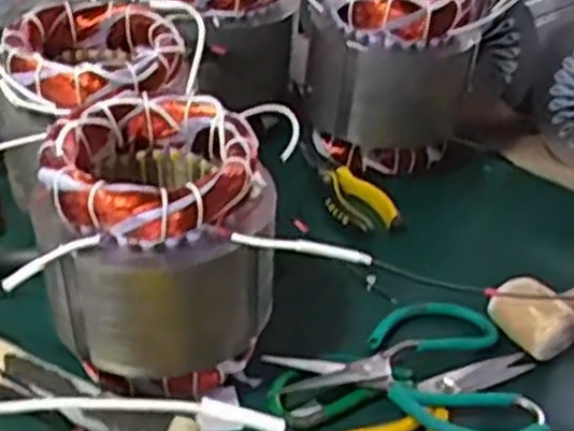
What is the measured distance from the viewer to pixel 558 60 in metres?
0.823

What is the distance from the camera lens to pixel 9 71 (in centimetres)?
59.0

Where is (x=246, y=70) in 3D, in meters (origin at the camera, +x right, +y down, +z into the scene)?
(-0.039, -0.136, 0.792)

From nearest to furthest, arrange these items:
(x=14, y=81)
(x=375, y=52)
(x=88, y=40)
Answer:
(x=14, y=81), (x=88, y=40), (x=375, y=52)

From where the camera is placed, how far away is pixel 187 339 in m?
0.524

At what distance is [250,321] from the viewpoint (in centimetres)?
53.8

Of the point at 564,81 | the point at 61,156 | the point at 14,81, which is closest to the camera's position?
the point at 61,156

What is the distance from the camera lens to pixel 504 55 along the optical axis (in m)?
0.873

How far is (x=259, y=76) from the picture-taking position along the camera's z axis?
0.804m

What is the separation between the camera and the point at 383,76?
76.1 centimetres

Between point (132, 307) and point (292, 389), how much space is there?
0.131 m

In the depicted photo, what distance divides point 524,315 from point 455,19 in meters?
0.280

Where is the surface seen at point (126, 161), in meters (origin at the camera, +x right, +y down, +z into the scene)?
(-0.109, -0.036, 0.558)

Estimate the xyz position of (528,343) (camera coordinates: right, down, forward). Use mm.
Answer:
(174, 93, 593)

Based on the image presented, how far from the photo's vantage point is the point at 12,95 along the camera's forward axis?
60.0 centimetres

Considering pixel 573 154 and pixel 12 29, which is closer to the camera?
pixel 12 29

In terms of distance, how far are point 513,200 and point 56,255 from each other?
1.697 ft

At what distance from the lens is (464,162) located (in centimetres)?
86.3

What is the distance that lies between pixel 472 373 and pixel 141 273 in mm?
246

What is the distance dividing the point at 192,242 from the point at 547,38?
0.483m

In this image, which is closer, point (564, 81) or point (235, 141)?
point (235, 141)

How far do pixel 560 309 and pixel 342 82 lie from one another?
0.293 meters
